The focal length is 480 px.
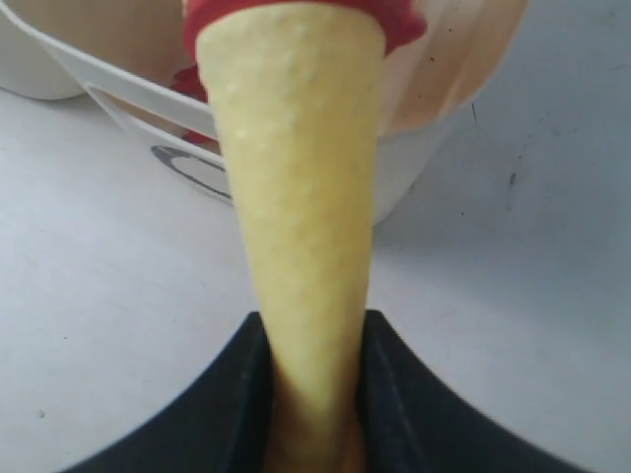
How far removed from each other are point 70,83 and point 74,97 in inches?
1.18

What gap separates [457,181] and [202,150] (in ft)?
0.53

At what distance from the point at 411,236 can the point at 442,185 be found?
0.04 meters

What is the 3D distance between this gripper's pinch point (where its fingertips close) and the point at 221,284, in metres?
0.16

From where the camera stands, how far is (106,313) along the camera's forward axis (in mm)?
264

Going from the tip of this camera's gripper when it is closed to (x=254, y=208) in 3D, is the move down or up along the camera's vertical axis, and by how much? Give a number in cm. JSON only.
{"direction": "up", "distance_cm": 3.3}

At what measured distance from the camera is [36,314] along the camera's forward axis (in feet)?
0.86

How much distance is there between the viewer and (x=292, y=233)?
9.4cm

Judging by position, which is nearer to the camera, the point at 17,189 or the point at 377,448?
the point at 377,448

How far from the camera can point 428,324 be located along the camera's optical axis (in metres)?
0.26

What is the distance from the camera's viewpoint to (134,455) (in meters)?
0.06

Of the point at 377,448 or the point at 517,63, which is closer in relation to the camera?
the point at 377,448

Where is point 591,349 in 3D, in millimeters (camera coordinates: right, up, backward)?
(145, -70, -257)

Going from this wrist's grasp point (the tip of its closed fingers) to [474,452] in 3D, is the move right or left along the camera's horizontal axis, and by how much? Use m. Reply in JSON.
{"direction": "right", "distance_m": 0.021}

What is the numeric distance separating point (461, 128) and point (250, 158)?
236mm

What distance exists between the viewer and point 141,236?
0.28 metres

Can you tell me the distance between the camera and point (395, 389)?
80mm

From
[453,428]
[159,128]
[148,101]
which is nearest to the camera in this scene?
[453,428]

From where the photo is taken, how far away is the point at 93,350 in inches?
10.15

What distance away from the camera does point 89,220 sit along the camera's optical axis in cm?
28.1

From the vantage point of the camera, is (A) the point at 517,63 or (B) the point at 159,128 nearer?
(B) the point at 159,128

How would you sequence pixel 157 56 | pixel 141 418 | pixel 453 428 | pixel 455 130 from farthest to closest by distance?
pixel 455 130, pixel 157 56, pixel 141 418, pixel 453 428

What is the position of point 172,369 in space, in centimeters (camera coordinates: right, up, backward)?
(-7.4, -8.0, -25.4)

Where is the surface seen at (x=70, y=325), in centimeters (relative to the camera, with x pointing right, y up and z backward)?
(-13.0, -5.9, -26.2)

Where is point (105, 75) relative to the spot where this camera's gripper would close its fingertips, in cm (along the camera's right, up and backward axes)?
(-6.1, 7.3, -2.4)

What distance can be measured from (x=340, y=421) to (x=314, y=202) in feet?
0.15

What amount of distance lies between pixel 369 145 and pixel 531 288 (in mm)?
208
